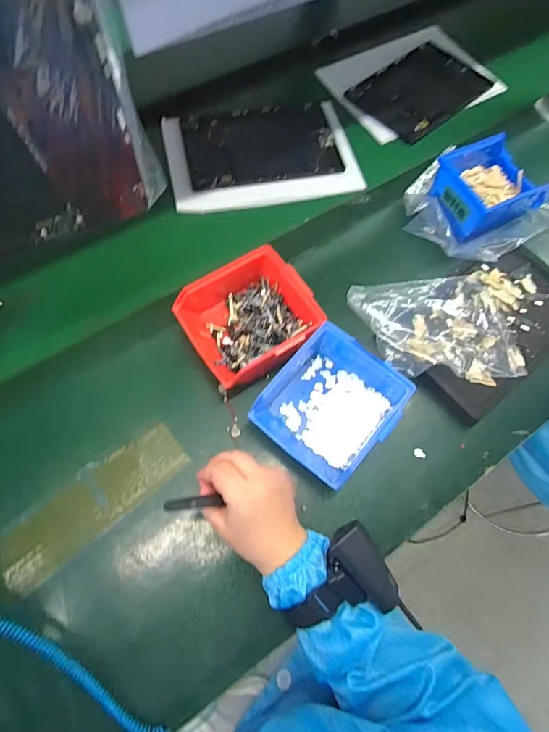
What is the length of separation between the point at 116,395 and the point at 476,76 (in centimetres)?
81.0

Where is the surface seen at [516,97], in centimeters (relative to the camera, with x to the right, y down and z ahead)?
(41.2, -45.6, 71.0)

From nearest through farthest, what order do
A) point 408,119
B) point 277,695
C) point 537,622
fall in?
1. point 277,695
2. point 408,119
3. point 537,622

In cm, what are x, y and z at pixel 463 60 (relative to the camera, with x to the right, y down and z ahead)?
(34.6, -55.8, 76.4)

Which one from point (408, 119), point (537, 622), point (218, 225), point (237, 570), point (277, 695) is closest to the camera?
point (237, 570)

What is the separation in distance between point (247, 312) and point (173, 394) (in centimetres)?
13.4

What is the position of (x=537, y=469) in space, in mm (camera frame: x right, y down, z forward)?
(485, 191, 772)

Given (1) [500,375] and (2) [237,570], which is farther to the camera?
(1) [500,375]

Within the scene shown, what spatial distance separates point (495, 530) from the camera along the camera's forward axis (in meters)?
1.026

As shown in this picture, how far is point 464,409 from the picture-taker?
48.4cm

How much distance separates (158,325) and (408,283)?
32.1 centimetres

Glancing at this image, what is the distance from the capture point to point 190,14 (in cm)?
57.1

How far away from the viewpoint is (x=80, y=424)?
0.455 metres

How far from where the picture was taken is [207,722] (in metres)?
0.426

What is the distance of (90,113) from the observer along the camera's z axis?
11.47 inches

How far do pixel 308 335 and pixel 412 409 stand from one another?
149 mm

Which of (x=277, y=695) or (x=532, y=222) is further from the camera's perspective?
(x=532, y=222)

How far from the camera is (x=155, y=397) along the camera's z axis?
471 mm

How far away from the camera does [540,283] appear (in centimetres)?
55.2

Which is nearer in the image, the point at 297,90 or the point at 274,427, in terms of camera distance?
the point at 274,427

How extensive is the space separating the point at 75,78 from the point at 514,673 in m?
1.288

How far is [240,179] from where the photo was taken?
61.8 centimetres

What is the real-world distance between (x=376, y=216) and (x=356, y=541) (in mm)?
441
